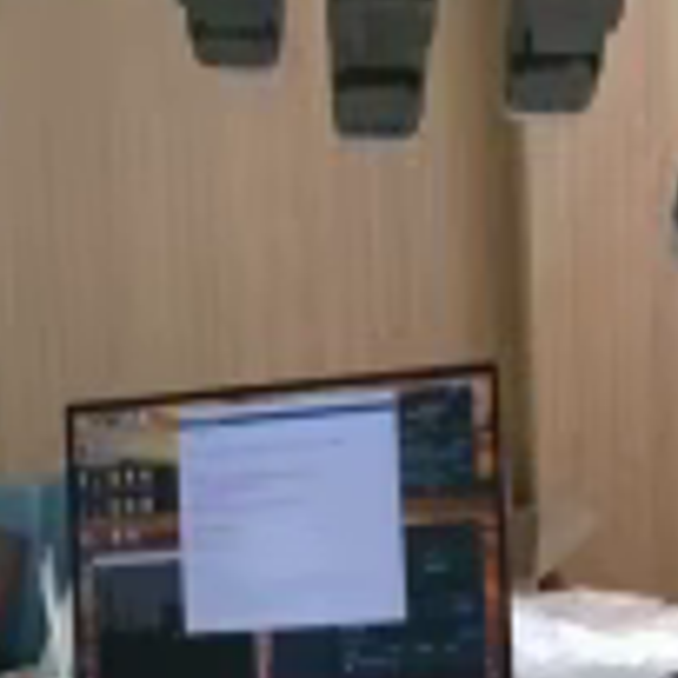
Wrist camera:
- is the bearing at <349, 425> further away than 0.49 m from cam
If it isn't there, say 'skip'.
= skip
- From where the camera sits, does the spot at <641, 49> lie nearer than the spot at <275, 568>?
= no
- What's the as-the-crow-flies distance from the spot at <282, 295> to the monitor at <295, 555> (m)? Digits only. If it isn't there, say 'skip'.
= 1.62
